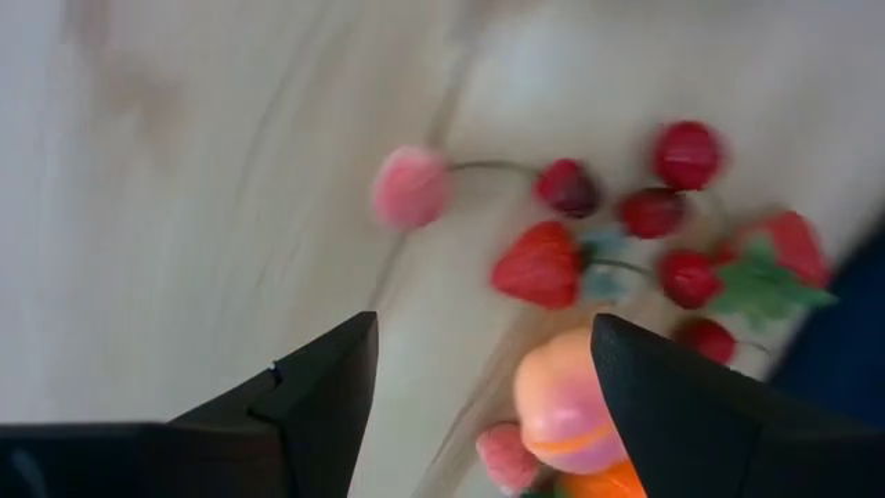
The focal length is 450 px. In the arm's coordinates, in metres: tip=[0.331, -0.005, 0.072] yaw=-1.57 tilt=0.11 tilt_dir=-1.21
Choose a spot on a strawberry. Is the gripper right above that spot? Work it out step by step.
Strawberry: pixel (535, 274)
Where the gripper would land: (453, 245)
Error right in the image ≈ 0.028 m
Error up in the image ≈ -0.007 m
Image right, in the arm's axes = (cos(yaw), sin(yaw)) = (cos(-1.57), sin(-1.57)) = (0.001, -1.000)
Image up, in the arm's axes = (-sin(yaw), cos(yaw)) = (1.000, 0.001)
Move = error right * image right + error up * image up = 0.028 * (0.001, -1.000) + (-0.007) * (1.000, 0.001) = (-0.007, -0.028) m
New position = tip + move = (0.331, -0.005) + (-0.007, -0.028) = (0.324, -0.033) m
Length of the move = sqrt((-0.007)^2 + (-0.028)^2) = 0.029 m
Lined up (within 0.02 m)? 0.029 >= 0.02, so no
